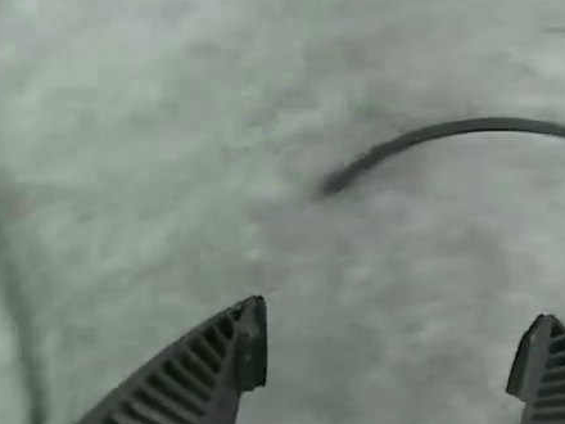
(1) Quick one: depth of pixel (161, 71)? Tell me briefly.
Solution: Approximately 146 mm.
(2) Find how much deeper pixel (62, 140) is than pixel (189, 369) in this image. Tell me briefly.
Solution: Roughly 35 mm.
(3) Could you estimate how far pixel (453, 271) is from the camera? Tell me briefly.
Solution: Somewhere near 149 mm.
